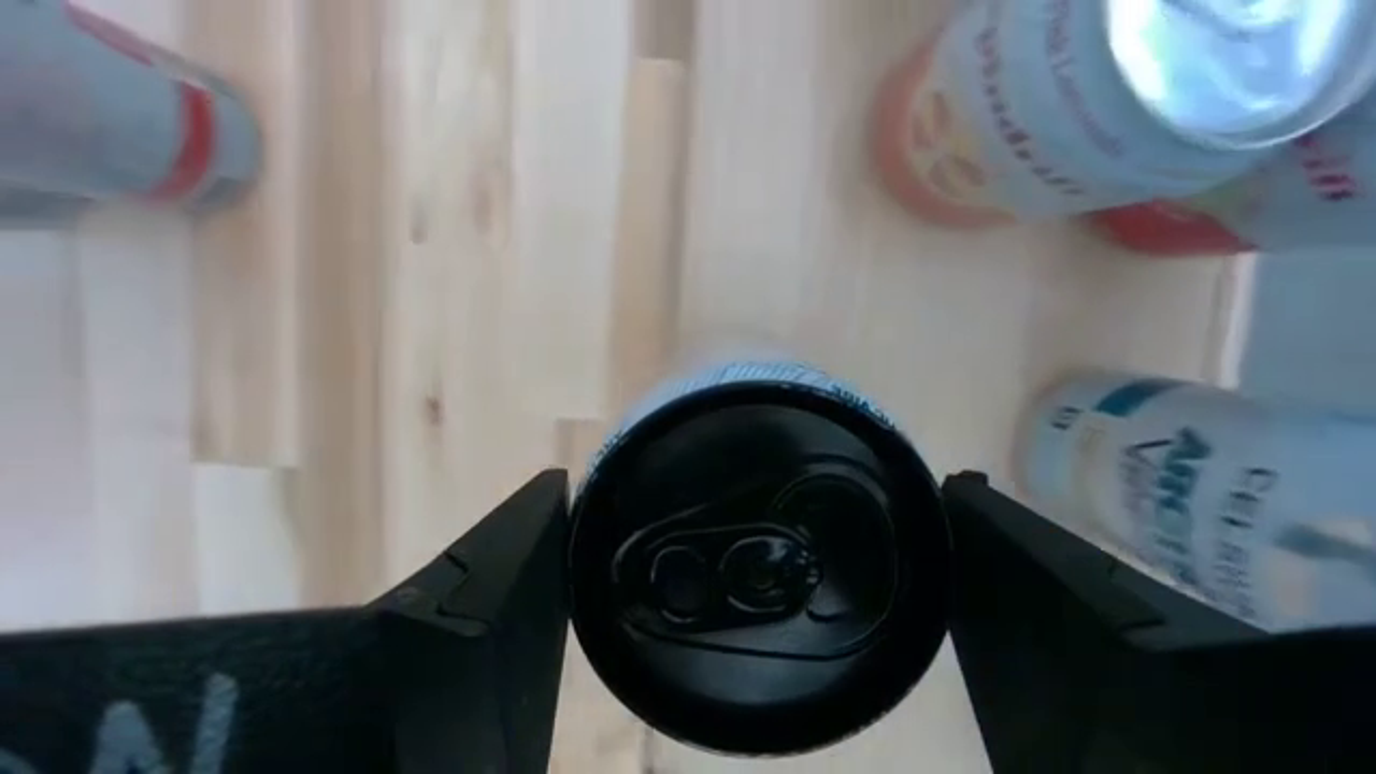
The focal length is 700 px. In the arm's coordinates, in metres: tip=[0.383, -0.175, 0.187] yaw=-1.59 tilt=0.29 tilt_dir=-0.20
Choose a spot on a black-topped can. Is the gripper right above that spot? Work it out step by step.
Black-topped can: pixel (757, 564)
Where the gripper would land: (762, 511)
Gap right in the image ≈ -0.003 m
Gap up in the image ≈ -0.003 m
Image right, in the arm's axes = (cos(yaw), sin(yaw)) = (cos(-1.59), sin(-1.59)) = (-0.019, -1.000)
Image up, in the arm's axes = (-sin(yaw), cos(yaw)) = (1.000, -0.019)
Move = gap right · image right + gap up · image up = -0.003 · (-0.019, -1.000) + (-0.003) · (1.000, -0.019) = (-0.003, 0.003) m
New position = tip + move = (0.383, -0.175) + (-0.003, 0.003) = (0.380, -0.172) m
Length of the move = √((-0.003)² + 0.003²) = 0.004 m
Lined up (within 0.02 m)? 0.004 < 0.02, so yes
